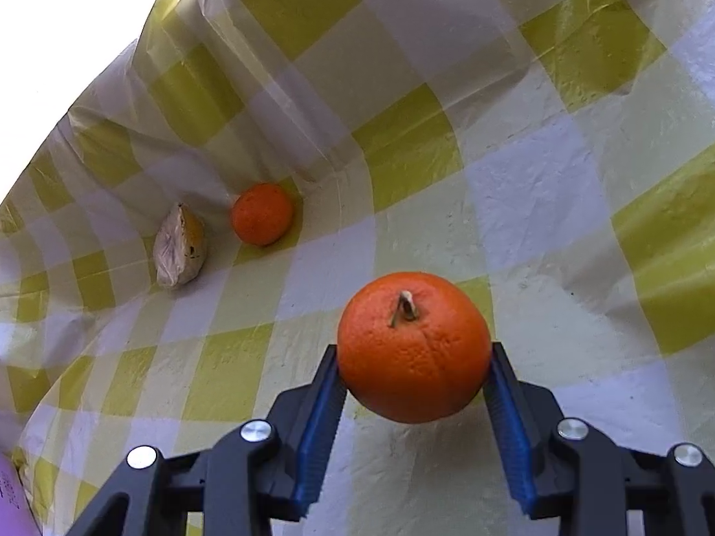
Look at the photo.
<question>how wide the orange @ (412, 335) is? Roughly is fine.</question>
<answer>4 centimeters</answer>
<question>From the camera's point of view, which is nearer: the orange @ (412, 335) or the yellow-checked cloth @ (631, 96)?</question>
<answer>the orange</answer>
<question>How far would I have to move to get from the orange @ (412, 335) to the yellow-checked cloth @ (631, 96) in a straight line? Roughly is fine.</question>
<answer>13 centimeters</answer>
